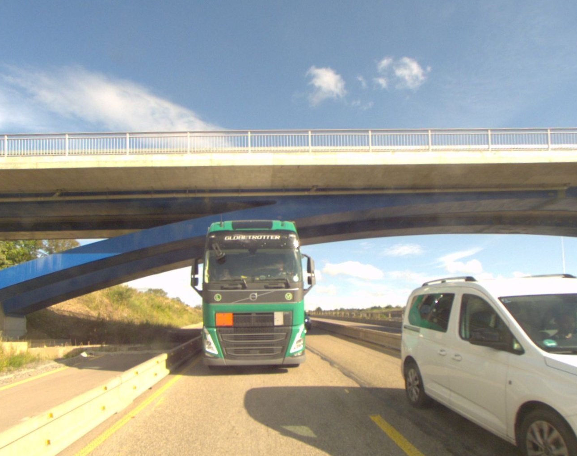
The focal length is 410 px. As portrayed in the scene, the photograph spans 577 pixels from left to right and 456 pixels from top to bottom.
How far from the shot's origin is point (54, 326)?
27.4 meters

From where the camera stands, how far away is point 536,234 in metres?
27.9

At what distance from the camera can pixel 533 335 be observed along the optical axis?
567 centimetres

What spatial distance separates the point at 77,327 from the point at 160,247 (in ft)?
50.0

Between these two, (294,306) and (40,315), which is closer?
(294,306)

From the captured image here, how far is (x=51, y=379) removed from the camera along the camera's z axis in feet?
30.3

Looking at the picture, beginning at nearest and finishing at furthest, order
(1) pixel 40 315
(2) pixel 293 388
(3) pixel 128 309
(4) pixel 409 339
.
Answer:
(4) pixel 409 339, (2) pixel 293 388, (1) pixel 40 315, (3) pixel 128 309

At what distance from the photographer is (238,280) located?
435 inches

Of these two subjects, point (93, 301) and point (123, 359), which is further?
point (93, 301)

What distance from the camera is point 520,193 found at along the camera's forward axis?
2061 centimetres

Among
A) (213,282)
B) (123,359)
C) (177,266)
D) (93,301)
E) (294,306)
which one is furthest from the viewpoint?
(93,301)

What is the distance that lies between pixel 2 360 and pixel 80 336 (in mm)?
18364

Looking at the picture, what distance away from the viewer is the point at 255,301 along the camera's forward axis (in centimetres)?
891

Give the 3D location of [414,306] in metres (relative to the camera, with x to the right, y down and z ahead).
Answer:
(1.86, 1.20, 6.14)

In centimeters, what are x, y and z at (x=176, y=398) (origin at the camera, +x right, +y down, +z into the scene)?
(-213, 320, 712)

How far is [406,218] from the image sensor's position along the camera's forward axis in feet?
82.9

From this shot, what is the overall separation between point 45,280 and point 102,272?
4.58m

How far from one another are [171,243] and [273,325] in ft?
34.5

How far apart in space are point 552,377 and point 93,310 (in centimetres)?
3534

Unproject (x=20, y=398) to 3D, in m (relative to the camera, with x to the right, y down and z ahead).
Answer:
(-5.36, 3.34, 7.22)

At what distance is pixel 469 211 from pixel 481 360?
19240mm

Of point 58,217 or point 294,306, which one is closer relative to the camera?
point 294,306

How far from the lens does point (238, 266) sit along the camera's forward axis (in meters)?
10.8
